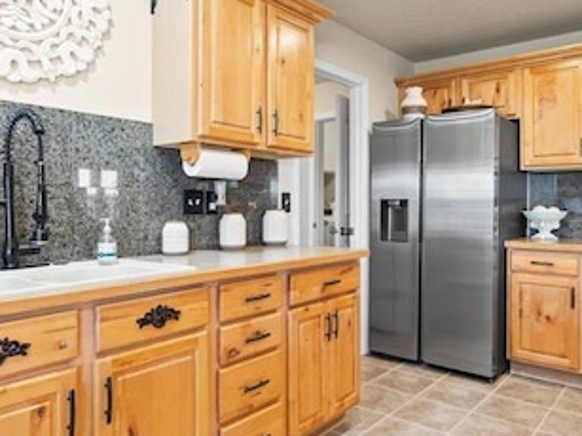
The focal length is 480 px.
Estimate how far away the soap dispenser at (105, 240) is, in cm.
190.8
